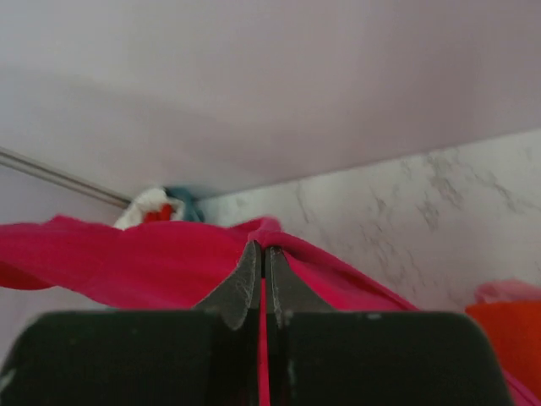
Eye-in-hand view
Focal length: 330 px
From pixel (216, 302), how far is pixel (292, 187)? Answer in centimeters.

63.1 centimeters

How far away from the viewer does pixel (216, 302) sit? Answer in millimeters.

82 millimeters

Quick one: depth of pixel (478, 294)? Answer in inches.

17.3 inches

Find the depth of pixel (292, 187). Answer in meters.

0.707 meters

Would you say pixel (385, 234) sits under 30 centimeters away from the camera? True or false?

False

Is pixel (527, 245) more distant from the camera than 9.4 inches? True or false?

True

